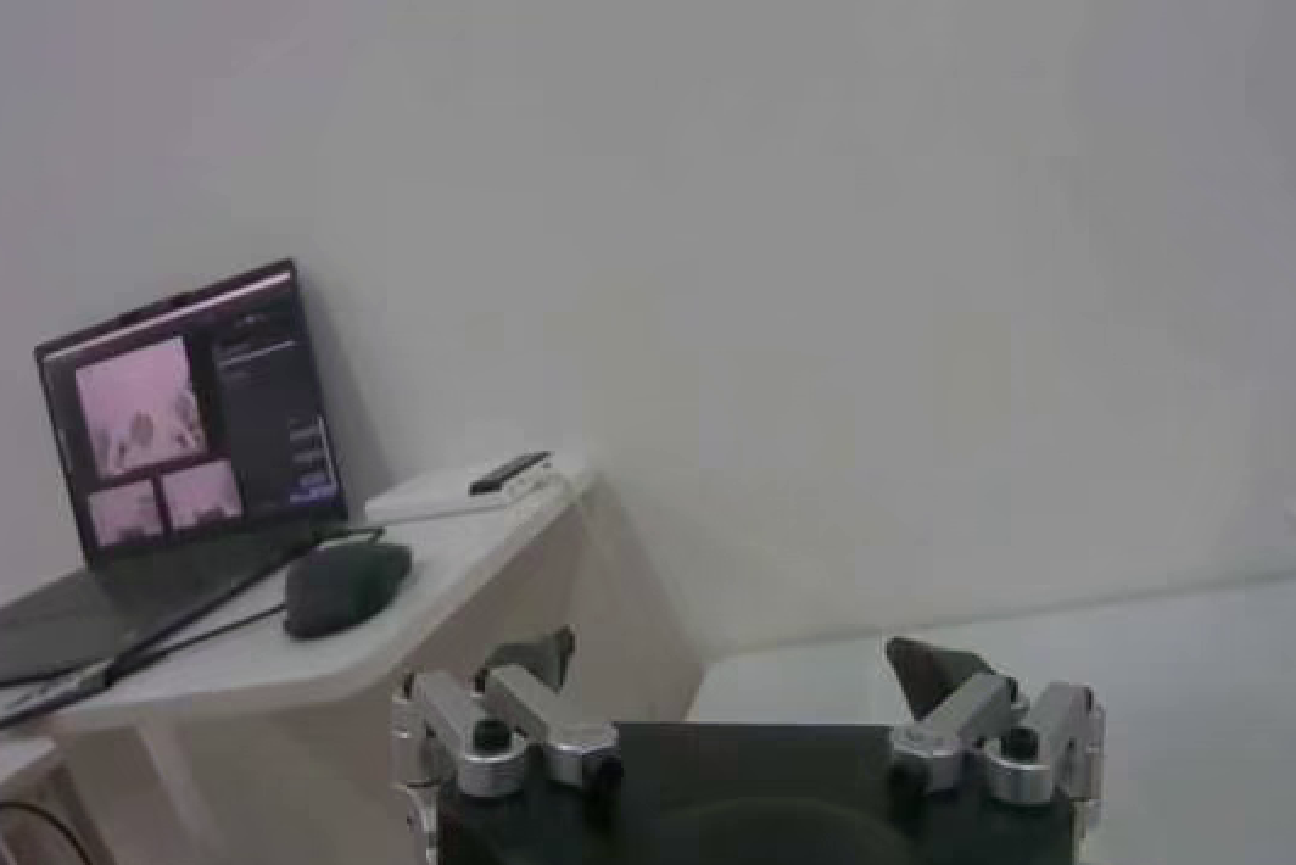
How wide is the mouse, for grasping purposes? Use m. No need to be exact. 0.06 m.
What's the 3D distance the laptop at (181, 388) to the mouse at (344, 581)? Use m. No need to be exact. 0.45 m.
